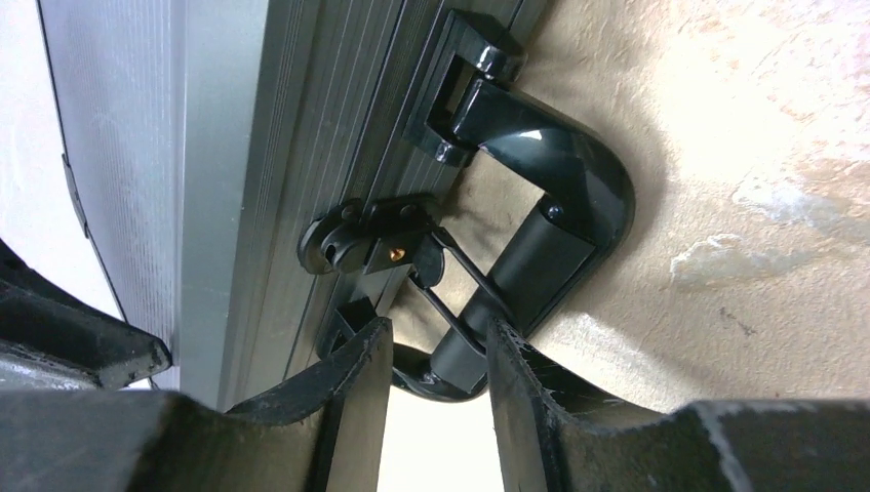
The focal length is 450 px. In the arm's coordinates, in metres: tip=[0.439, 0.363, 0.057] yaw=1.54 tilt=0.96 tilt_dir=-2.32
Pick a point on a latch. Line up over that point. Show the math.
Latch: pixel (472, 117)
Where the gripper would land: (473, 317)
Gap right in the image ≈ 0.018 m
Gap up in the image ≈ 0.067 m
Image right, in the arm's axes = (cos(yaw), sin(yaw)) = (cos(1.54), sin(1.54)) = (0.031, 1.000)
Image up, in the arm's axes = (-sin(yaw), cos(yaw)) = (-1.000, 0.031)
Move = gap right × image right + gap up × image up = 0.018 × (0.031, 1.000) + 0.067 × (-1.000, 0.031) = (-0.066, 0.020) m
New position = tip + move = (0.439, 0.363) + (-0.066, 0.020) = (0.373, 0.383) m
Distance to move = √((-0.066)² + 0.020²) = 0.069 m
Lined up to begin with (within 0.02 m)? 0.069 ≥ 0.02, so no
